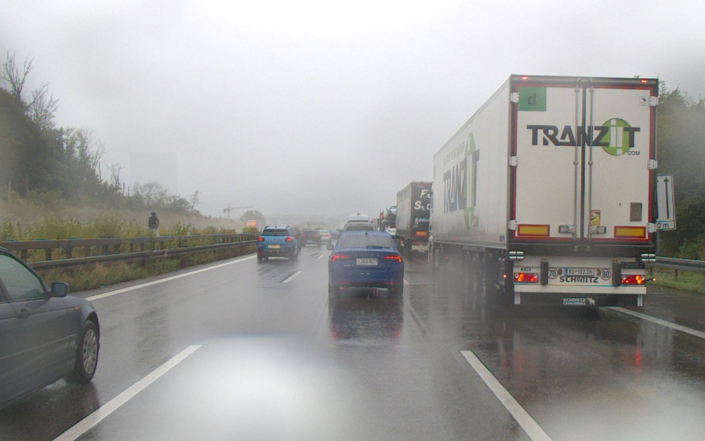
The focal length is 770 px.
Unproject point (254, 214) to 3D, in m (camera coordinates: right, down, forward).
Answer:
(-3.99, -0.25, 31.81)

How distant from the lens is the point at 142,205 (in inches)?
1218

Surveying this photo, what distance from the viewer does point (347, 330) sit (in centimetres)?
1697

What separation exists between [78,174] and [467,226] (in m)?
21.2

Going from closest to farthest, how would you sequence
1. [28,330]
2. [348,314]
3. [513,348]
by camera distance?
1. [28,330]
2. [513,348]
3. [348,314]

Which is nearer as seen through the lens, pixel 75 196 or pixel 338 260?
pixel 338 260

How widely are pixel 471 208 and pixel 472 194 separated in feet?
0.85

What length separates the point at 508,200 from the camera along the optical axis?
519 inches

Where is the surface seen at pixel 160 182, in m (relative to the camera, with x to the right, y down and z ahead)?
(-7.62, -1.42, 31.03)

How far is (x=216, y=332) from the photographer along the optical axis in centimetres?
3129

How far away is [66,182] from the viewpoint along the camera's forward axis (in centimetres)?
3012

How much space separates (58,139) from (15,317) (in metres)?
25.7

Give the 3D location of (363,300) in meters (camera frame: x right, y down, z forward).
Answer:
(0.25, 1.68, 17.03)

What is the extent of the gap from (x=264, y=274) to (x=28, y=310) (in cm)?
3002

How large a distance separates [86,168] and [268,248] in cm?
920

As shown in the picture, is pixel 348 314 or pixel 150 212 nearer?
pixel 348 314

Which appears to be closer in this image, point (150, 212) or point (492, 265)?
point (492, 265)

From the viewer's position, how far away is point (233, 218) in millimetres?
31578

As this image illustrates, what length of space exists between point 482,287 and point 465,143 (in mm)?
2372

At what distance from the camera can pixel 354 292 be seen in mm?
16954

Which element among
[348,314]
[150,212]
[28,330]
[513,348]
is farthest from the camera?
[150,212]

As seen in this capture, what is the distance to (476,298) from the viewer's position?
13.3 metres

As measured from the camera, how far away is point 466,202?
43.6 feet
